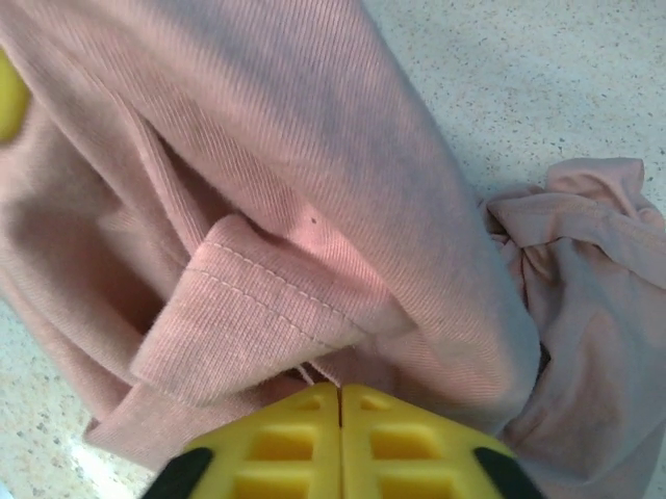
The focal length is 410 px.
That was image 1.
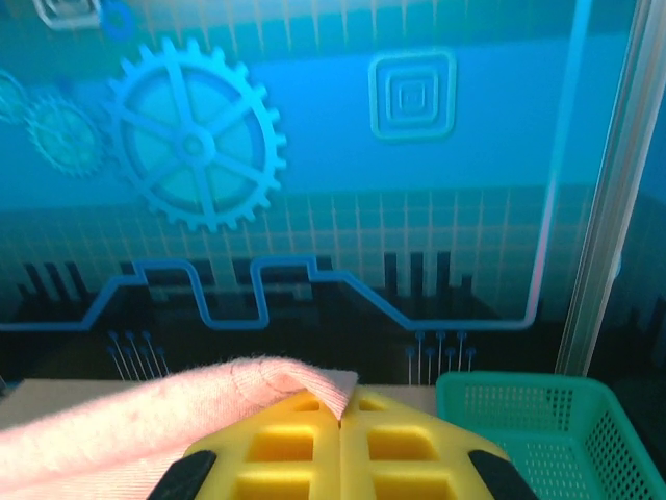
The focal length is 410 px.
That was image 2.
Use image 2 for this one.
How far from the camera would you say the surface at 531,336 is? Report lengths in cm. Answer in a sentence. The camera depth at the surface at 531,336 is 71.1 cm.
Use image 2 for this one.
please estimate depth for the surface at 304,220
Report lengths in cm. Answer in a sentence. Looking through the camera, the surface at 304,220 is about 65.4 cm away.
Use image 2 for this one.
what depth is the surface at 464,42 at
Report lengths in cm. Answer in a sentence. The depth of the surface at 464,42 is 51.2 cm.
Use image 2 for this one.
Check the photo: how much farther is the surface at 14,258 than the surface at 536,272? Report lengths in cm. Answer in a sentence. Taking the surface at 536,272 as the reference, the surface at 14,258 is farther away by 10.0 cm.
